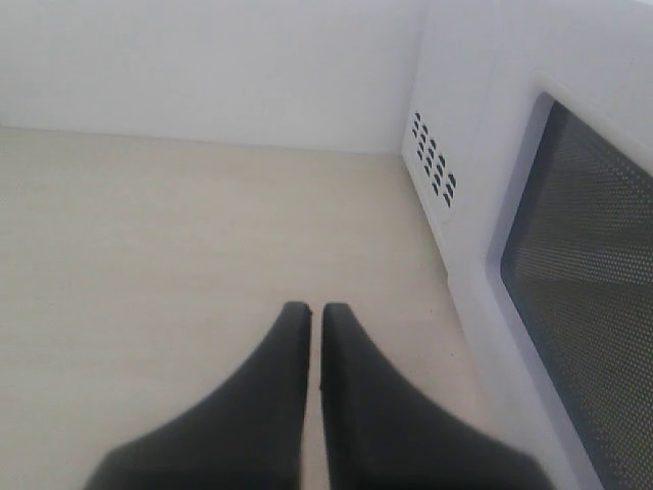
[request] Which is closer: the white wall near (205, 61), point (501, 425)? Reply in plain English.
[reply] The white wall near (205, 61) and point (501, 425) differ in depth, and the closer of them is point (501, 425).
[request] Which is closer: point (282, 71), point (307, 296)? Reply in plain English.
[reply] Point (282, 71) and point (307, 296) differ in depth, and the closer of them is point (307, 296).
[request] Which is closer: point (14, 327), point (207, 72)? Reply in plain English.
[reply] Point (14, 327) and point (207, 72) differ in depth, and the closer of them is point (14, 327).
